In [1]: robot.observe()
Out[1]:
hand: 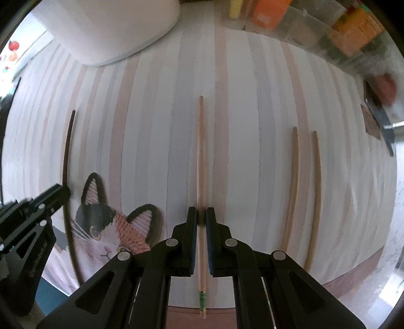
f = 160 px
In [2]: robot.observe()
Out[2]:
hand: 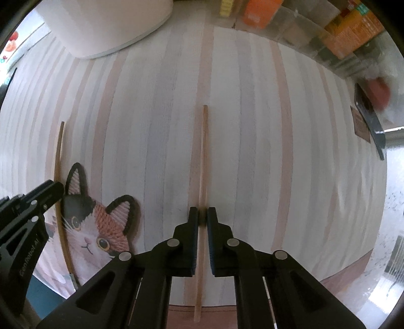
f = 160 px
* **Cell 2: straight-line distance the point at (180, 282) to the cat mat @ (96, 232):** 10.0 cm
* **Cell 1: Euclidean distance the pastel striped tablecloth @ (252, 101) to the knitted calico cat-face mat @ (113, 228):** 18.1 cm
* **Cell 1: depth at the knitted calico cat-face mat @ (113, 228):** 12.9 cm
